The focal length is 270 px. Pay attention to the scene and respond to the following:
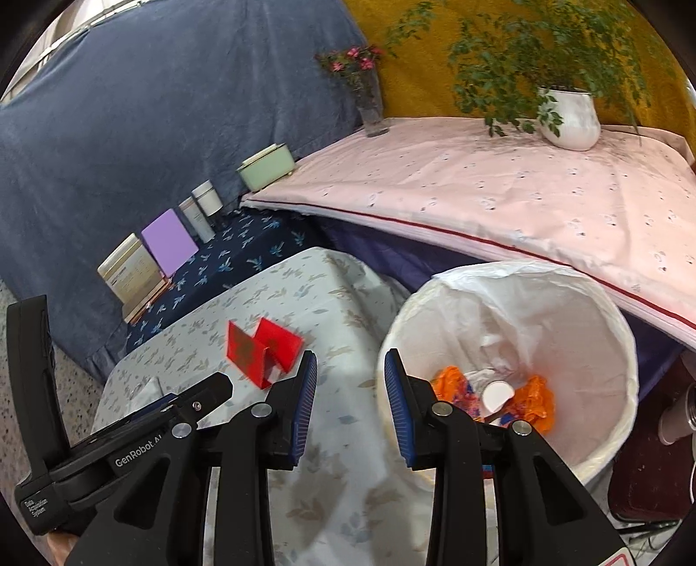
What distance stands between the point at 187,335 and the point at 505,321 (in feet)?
1.599

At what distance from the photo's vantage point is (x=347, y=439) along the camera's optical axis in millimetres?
192

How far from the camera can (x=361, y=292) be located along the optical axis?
19.09 inches

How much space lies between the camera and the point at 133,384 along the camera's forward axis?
37.4 centimetres

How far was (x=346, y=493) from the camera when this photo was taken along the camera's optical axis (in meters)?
0.159

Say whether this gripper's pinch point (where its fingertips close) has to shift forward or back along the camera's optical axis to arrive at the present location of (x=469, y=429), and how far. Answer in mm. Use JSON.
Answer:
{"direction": "back", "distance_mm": 63}

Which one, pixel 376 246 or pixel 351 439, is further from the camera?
pixel 376 246

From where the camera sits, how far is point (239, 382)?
0.281 meters

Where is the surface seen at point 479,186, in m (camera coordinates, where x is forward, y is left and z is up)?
(0.349, -0.194, 0.159)

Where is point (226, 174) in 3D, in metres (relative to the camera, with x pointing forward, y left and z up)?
(0.855, 0.455, 0.437)

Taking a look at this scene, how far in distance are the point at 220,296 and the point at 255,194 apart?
0.475m

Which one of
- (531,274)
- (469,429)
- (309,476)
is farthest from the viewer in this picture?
(531,274)

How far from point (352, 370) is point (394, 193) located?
0.888 feet

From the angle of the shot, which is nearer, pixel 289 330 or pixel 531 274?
pixel 531 274

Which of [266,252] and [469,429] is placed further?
[266,252]

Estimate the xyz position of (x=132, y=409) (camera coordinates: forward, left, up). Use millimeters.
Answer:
(289, 339, -181)

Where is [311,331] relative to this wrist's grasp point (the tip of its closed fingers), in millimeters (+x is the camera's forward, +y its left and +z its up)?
(170, 44, -7)

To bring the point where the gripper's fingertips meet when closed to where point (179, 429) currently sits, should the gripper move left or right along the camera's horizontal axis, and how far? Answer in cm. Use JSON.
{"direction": "left", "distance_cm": 5.5}

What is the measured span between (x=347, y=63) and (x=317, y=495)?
1.079 metres

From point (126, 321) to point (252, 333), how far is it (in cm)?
64.9

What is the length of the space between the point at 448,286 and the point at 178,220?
94.1 centimetres

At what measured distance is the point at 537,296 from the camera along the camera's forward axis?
242mm

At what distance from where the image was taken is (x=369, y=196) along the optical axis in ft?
1.365

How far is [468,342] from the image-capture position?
310 mm

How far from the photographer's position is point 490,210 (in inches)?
11.23

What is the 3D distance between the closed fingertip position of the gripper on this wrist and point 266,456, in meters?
0.070

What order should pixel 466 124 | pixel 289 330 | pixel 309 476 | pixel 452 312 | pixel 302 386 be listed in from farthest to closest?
pixel 466 124, pixel 289 330, pixel 452 312, pixel 309 476, pixel 302 386
